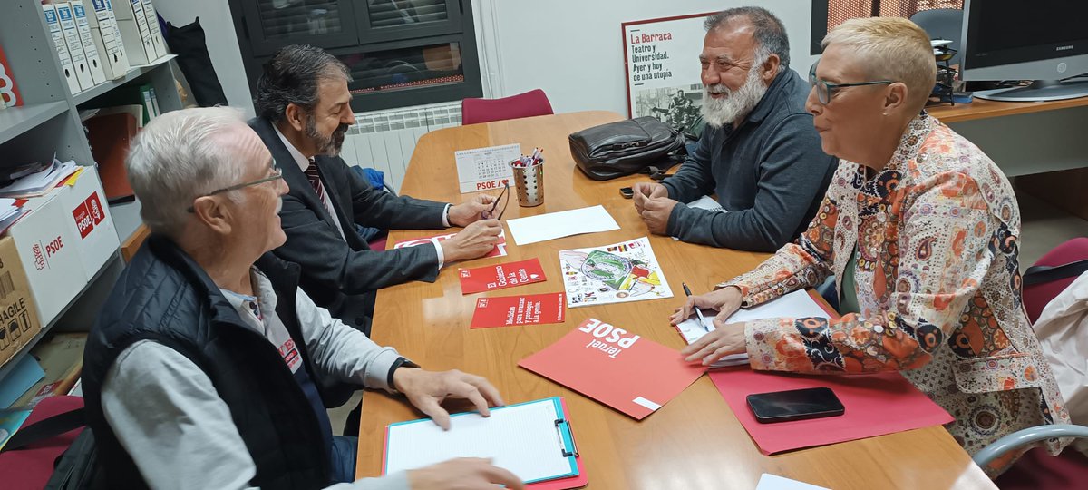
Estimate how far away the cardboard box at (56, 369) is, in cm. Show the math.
Opposite edges: (85, 333), (12, 406)
Actual size ≈ 33.6 cm
Apparent size = √((85 - 12)² + (406 - 333)²) = 103 px
Focal length ≈ 690 px
Depth = focal length × actual size / apparent size = 690 × 33.6 / 103 = 225.1 cm
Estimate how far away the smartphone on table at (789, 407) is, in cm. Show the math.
Opposite edges: (749, 410), (840, 400)
Actual size ≈ 15.5 cm
Apparent size = √((840 - 749)² + (410 - 400)²) = 92 px
Depth = focal length × actual size / apparent size = 690 × 15.5 / 92 = 116.2 cm
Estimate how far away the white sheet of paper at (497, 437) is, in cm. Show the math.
Opposite edges: (383, 465), (572, 436)
Actual size ≈ 32.4 cm
Apparent size = √((572 - 383)² + (465 - 436)²) = 191 px
Depth = focal length × actual size / apparent size = 690 × 32.4 / 191 = 117.0 cm
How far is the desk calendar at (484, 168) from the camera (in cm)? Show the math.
Opposite edges: (455, 163), (522, 154)
Actual size ≈ 24.4 cm
Apparent size = √((522 - 455)² + (163 - 154)²) = 68 px
Depth = focal length × actual size / apparent size = 690 × 24.4 / 68 = 247.6 cm
